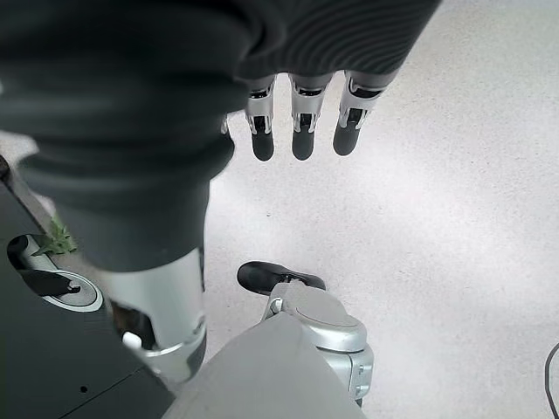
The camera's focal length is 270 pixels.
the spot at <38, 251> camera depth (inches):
23.6
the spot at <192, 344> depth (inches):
3.3
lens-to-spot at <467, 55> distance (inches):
22.2
